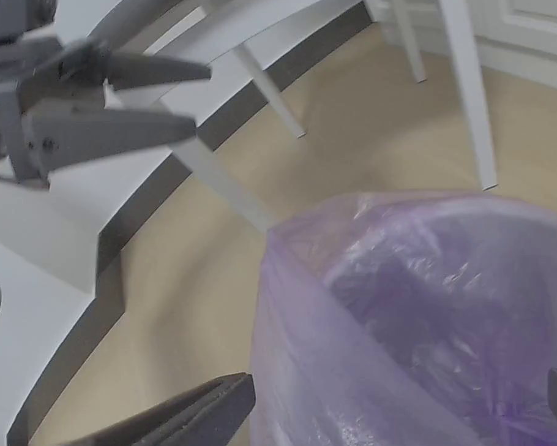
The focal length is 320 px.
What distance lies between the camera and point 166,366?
66.1 cm

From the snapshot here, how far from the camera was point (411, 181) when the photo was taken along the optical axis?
517 mm

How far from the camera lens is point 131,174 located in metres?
0.997

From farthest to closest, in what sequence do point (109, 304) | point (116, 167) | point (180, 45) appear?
point (116, 167) → point (109, 304) → point (180, 45)

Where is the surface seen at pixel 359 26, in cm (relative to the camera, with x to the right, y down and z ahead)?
(24.1, -69.2, 98.2)

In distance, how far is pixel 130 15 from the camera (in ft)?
0.799

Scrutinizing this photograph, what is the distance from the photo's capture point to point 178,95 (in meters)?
0.934

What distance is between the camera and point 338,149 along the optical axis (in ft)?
2.249

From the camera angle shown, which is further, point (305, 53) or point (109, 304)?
point (305, 53)

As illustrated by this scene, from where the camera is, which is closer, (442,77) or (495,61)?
(495,61)

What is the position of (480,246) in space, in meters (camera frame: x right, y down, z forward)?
(0.138, 0.017, 0.189)

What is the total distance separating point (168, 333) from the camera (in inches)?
27.97

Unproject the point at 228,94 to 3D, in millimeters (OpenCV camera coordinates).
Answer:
(-173, -395, 990)

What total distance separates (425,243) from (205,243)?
0.652 metres

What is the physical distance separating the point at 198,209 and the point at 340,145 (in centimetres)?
43.5

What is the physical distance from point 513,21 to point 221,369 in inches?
32.27

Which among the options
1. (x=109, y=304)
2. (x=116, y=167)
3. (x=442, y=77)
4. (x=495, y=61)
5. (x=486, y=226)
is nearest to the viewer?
(x=486, y=226)

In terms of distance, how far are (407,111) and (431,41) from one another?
237mm

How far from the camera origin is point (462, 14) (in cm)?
23.7

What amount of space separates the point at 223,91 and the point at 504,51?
796 mm

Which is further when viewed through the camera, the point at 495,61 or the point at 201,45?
the point at 495,61

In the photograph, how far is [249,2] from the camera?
0.832ft

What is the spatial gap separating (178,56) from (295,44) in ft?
2.634
